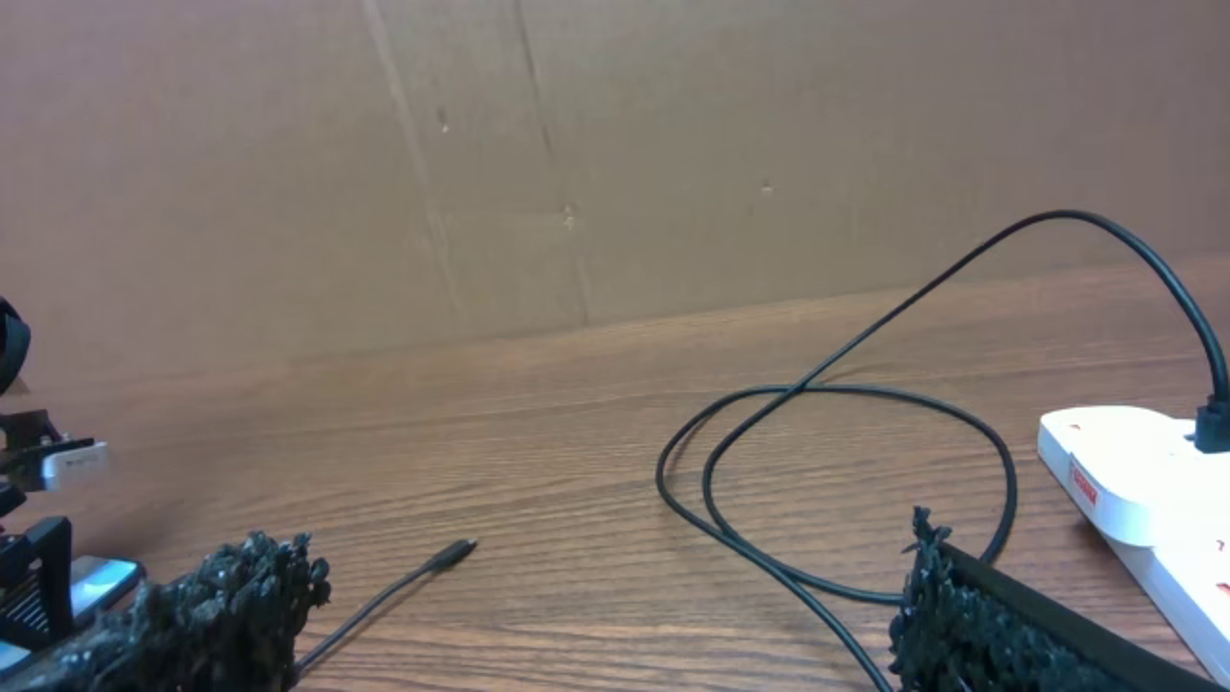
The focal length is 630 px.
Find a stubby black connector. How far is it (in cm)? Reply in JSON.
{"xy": [1215, 414], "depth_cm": 26.6}
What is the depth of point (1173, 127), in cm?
49.7
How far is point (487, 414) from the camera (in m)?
0.535
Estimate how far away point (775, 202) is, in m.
0.577
